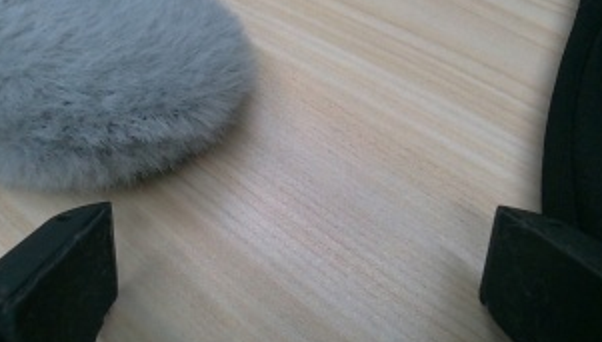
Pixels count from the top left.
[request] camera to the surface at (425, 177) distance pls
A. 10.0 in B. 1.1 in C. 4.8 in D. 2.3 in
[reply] C. 4.8 in
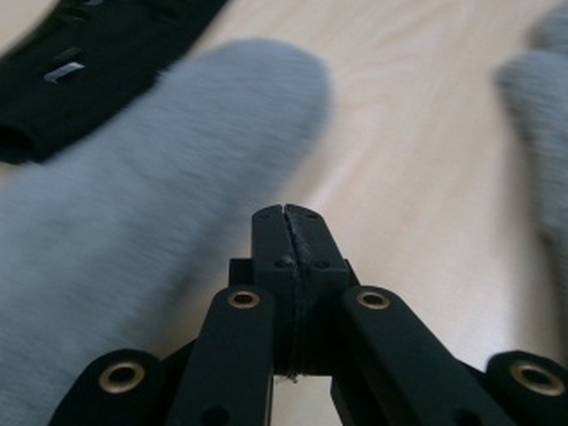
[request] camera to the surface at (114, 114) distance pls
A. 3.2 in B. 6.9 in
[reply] B. 6.9 in
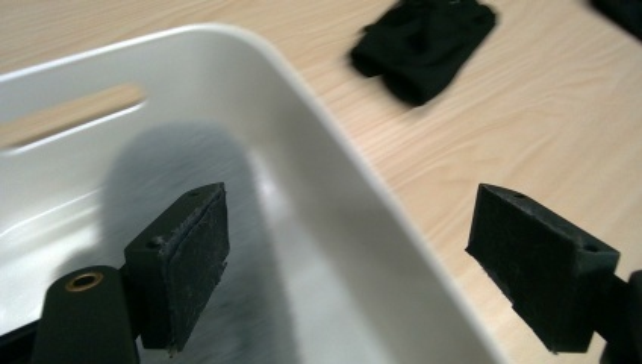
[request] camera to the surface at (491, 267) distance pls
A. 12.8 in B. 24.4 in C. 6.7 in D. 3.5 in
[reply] D. 3.5 in
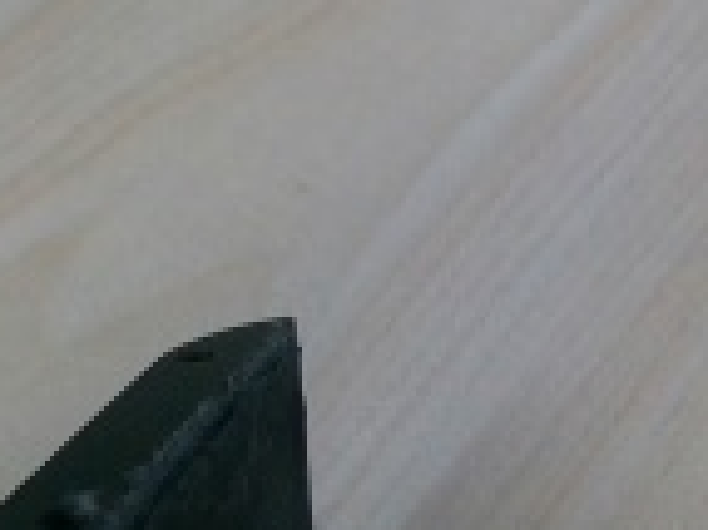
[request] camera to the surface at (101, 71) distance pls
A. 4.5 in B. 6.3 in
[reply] B. 6.3 in
